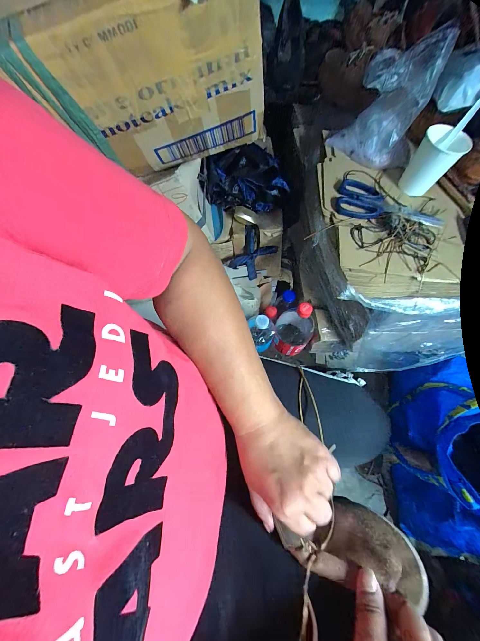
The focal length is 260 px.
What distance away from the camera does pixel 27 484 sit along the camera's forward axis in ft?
0.372

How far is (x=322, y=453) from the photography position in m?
0.252

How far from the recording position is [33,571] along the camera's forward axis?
0.352 ft

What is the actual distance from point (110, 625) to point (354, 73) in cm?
82.9

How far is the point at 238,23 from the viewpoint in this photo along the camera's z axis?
26.2 centimetres

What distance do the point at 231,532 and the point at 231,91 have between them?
52.7 centimetres

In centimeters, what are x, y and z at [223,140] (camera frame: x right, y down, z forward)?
(-2.6, -28.4, 40.4)

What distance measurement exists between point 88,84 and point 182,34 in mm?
115

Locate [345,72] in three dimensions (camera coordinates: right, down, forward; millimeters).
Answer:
(222, -521, 536)

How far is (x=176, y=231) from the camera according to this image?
0.715ft

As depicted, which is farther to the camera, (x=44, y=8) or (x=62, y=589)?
(x=44, y=8)

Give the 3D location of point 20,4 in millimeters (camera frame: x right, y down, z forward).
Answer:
(-212, -304, 246)

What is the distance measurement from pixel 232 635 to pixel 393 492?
1.859ft

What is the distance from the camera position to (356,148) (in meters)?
0.472

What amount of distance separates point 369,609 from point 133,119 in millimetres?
580

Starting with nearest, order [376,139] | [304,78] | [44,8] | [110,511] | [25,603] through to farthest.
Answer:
[25,603], [110,511], [44,8], [376,139], [304,78]

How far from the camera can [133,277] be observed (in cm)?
21.5

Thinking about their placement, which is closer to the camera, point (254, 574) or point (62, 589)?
point (62, 589)

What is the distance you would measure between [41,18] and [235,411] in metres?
0.430

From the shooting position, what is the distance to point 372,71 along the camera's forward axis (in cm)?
43.3

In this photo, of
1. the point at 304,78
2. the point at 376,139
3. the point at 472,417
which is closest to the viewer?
the point at 472,417

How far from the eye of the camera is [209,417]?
0.832ft
